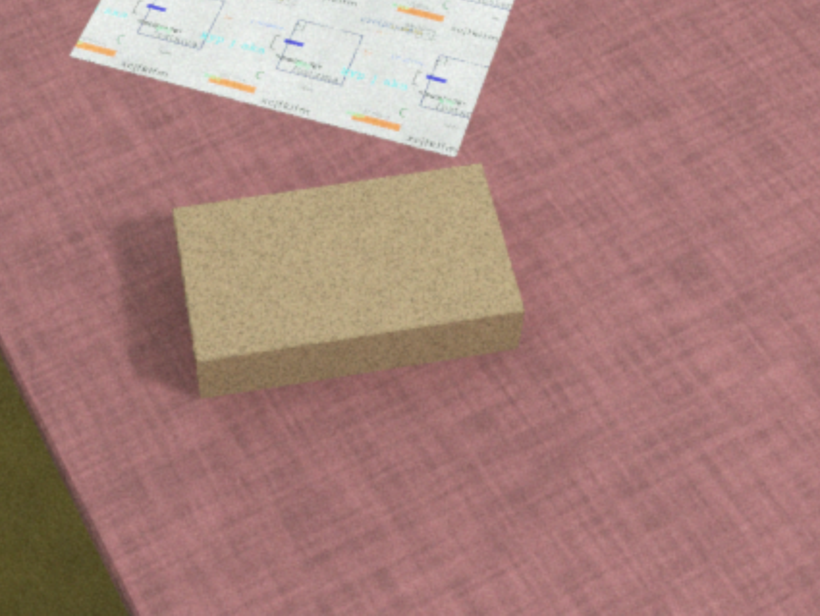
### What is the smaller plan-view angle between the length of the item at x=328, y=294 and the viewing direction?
75 degrees.

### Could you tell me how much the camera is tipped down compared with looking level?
57 degrees.

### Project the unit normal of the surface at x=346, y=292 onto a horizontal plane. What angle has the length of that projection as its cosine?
90 degrees.

